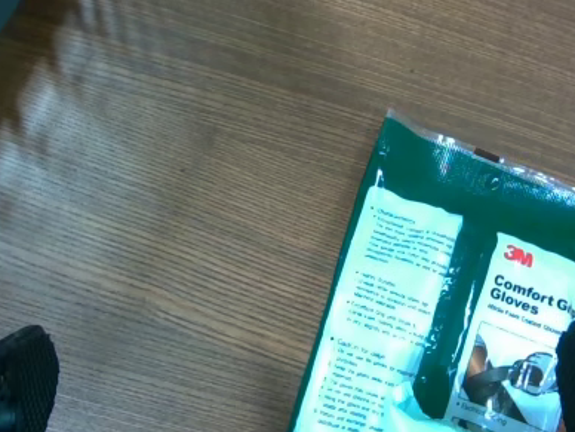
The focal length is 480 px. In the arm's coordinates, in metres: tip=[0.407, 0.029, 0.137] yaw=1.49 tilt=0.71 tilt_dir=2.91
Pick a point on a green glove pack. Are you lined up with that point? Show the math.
Green glove pack: pixel (463, 290)
Where the gripper would land if lowered straight down: (267, 321)
Offset right in the image ≈ 0.095 m
Offset up in the image ≈ 0.016 m
Image right, in the arm's axes = (cos(yaw), sin(yaw)) = (cos(1.49), sin(1.49)) = (0.081, 0.997)
Image up, in the arm's axes = (-sin(yaw), cos(yaw)) = (-0.997, 0.081)
Move = offset right * image right + offset up * image up = 0.095 * (0.081, 0.997) + 0.016 * (-0.997, 0.081) = (-0.008, 0.096) m
Goal = tip + move = (0.407, 0.029) + (-0.008, 0.096) = (0.399, 0.125) m
Distance to move = sqrt((-0.008)^2 + 0.096^2) = 0.096 m
Lined up (within 0.02 m)? 0.096 >= 0.02, so no
